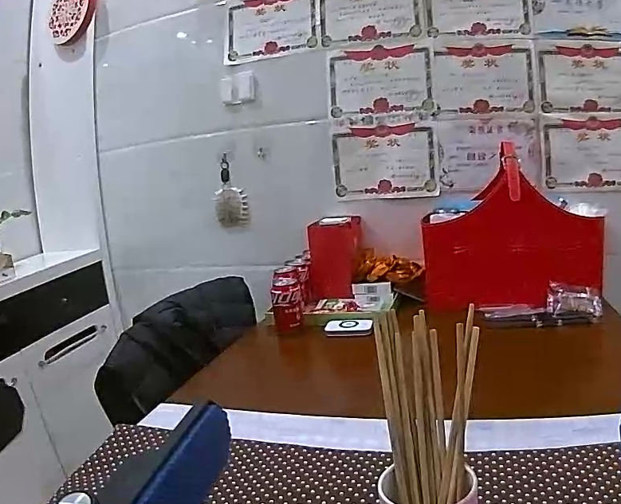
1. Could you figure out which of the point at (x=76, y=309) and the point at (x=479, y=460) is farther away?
The point at (x=76, y=309)
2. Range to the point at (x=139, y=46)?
142 cm
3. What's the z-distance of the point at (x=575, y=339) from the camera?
82 cm
